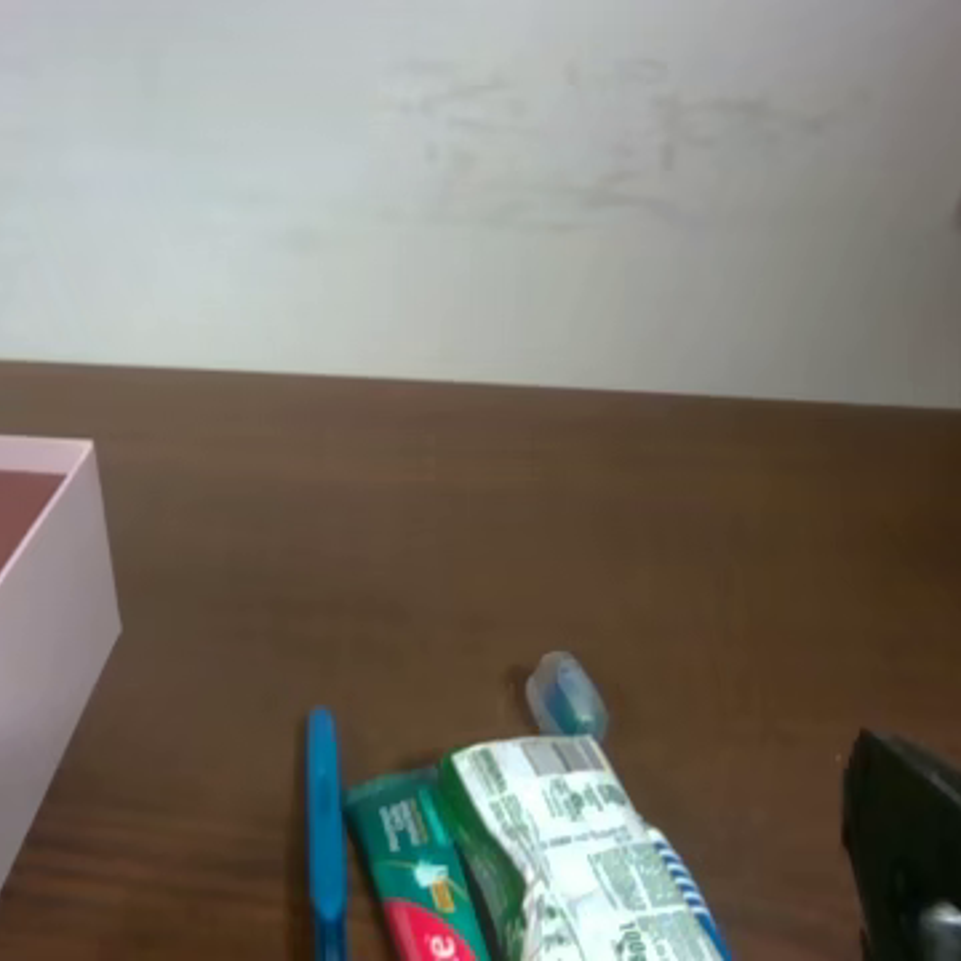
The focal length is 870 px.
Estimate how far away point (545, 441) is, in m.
0.55
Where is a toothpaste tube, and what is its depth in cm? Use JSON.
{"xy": [396, 818], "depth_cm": 28.0}
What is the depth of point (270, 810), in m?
0.30
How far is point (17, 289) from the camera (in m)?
0.61
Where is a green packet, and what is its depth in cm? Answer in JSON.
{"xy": [585, 903], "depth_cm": 23.3}
